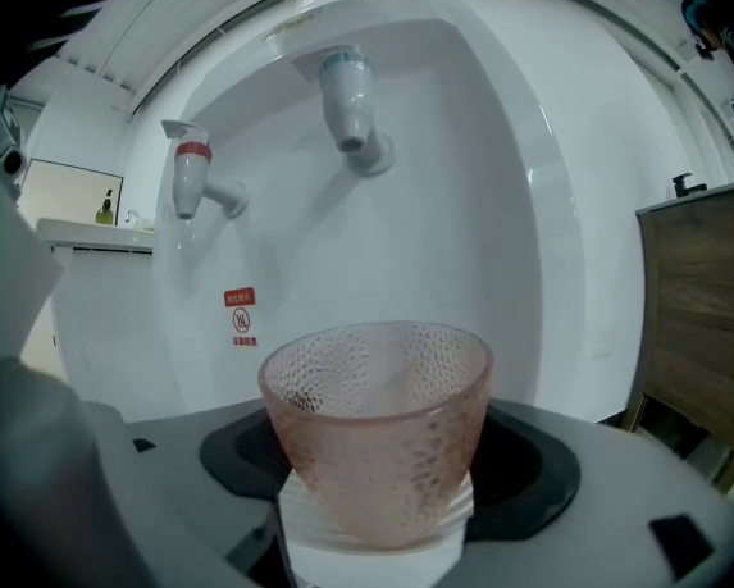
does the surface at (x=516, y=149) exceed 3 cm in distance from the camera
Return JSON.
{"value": true}
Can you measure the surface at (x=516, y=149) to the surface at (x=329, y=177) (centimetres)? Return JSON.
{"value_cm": 11.3}
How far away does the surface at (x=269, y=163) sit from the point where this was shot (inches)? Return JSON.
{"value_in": 4.8}
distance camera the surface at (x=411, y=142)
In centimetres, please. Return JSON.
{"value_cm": 9.6}
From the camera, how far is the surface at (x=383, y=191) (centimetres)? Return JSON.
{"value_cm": 10.3}
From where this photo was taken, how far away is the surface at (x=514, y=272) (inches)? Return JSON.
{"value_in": 3.3}
